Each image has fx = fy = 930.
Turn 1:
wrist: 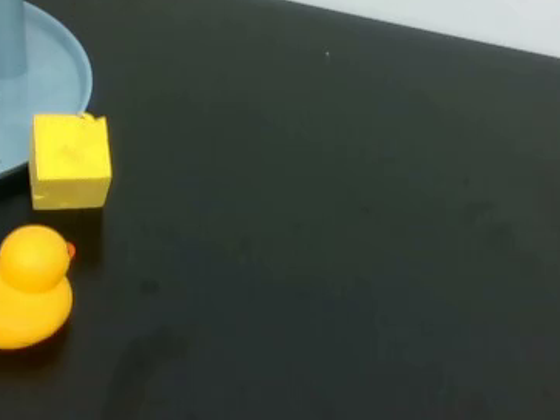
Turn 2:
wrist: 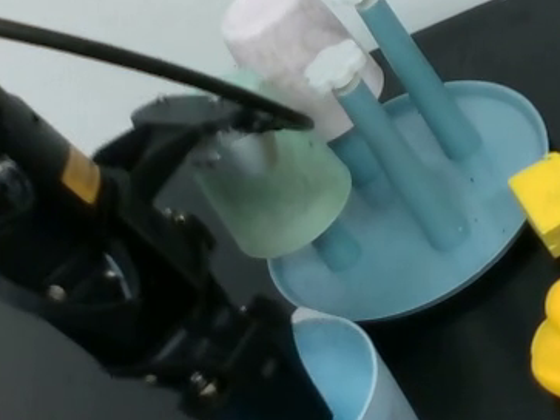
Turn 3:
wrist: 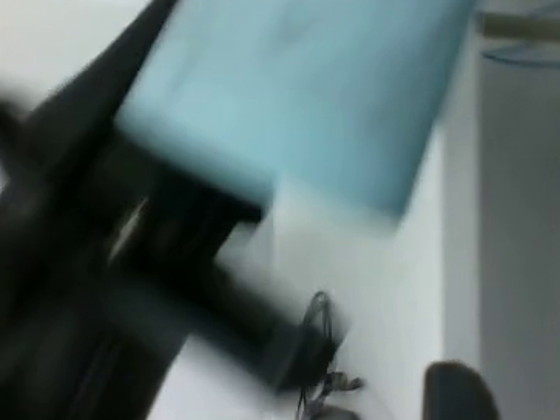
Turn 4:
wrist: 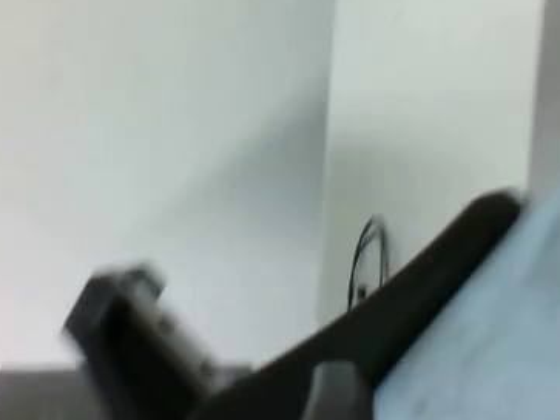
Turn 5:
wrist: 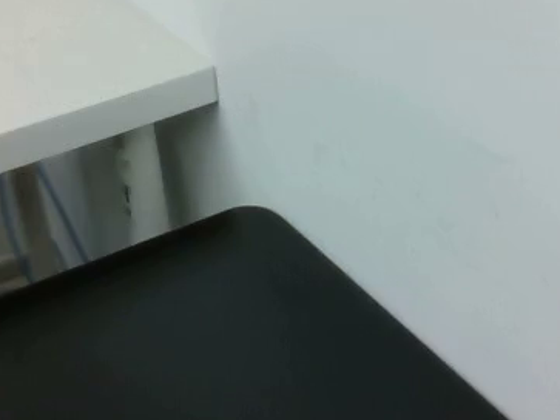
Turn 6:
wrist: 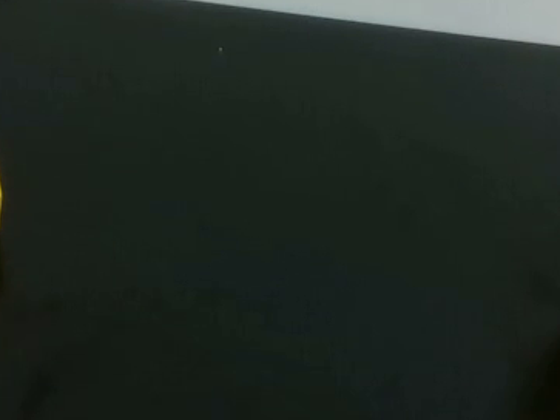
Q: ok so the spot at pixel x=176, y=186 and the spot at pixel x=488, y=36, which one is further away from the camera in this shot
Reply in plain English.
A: My answer is the spot at pixel x=488, y=36.
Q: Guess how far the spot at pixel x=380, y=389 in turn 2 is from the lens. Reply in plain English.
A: 13.2 in, roughly.
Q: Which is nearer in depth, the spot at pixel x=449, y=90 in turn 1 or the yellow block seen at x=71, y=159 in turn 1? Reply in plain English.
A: That's the yellow block seen at x=71, y=159 in turn 1.
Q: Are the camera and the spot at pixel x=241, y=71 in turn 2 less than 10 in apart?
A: no
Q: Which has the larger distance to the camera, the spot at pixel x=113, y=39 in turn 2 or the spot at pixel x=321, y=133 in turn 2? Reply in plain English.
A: The spot at pixel x=113, y=39 in turn 2 is more distant.
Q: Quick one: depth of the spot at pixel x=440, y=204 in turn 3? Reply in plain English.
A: Estimated at 29.5 in.
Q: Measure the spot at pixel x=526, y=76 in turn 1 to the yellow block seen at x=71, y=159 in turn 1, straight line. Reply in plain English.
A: Around 11.7 in, point to point.
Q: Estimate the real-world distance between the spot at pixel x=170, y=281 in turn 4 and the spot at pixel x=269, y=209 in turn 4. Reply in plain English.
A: About 6.1 in.
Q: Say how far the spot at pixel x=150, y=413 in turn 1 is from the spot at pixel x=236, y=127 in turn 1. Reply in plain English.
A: Straight line: 6.8 in.
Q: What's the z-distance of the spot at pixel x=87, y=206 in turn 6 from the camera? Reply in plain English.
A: I'd estimate 16.4 in.
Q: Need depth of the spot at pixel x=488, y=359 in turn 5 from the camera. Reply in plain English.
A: I'd say 20.7 in.
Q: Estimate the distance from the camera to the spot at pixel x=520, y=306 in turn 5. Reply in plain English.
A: 19.1 in or so.
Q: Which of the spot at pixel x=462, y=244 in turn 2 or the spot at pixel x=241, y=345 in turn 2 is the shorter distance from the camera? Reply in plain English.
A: I'd say the spot at pixel x=241, y=345 in turn 2.
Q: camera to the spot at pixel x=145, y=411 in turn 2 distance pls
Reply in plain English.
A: The camera is 19.6 in from the spot at pixel x=145, y=411 in turn 2.
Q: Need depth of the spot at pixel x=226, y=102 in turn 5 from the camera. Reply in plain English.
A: Around 28.2 in.
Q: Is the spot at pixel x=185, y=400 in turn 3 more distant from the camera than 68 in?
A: no
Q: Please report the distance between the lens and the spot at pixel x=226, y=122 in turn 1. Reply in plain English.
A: Somewhere near 18.4 in.
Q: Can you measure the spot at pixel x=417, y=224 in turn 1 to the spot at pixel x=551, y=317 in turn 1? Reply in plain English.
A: Approximately 2.9 in.
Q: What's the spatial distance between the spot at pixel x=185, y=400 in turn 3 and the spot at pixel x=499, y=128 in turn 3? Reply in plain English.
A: It comes to 26.8 in.
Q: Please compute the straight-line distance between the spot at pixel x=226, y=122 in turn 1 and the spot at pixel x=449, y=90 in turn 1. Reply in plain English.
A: Roughly 5.5 in in a straight line.
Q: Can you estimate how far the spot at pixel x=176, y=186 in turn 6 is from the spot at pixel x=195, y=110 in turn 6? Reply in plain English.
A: I'd say 2.4 in.
